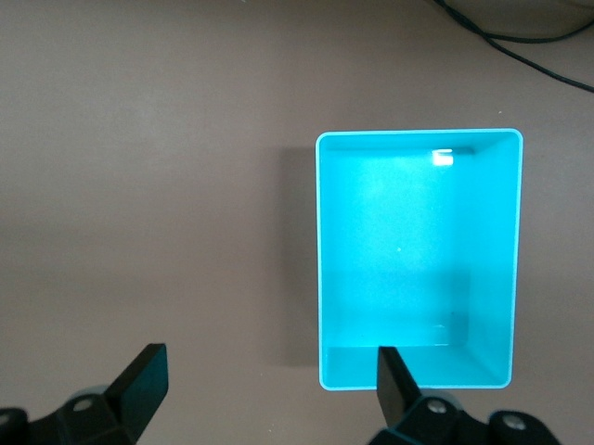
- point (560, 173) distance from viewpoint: 51.5 cm
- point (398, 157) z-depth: 51.7 cm
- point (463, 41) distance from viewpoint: 49.9 cm
